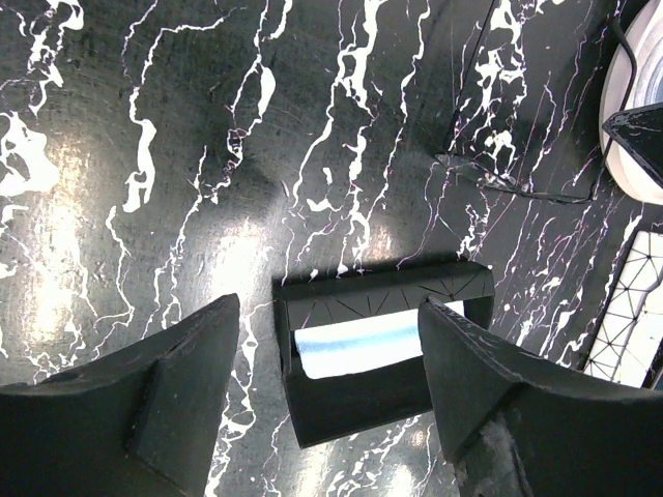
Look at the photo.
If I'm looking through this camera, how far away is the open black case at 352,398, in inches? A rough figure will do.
Somewhere near 12 in.
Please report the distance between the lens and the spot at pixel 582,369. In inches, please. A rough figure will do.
That's 17 in.
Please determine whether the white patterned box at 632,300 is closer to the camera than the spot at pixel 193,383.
no
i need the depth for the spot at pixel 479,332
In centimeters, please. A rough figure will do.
It's roughly 11 cm from the lens.
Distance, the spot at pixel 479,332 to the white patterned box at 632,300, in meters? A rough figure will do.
Best guess: 0.38 m.
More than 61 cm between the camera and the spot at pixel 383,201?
no
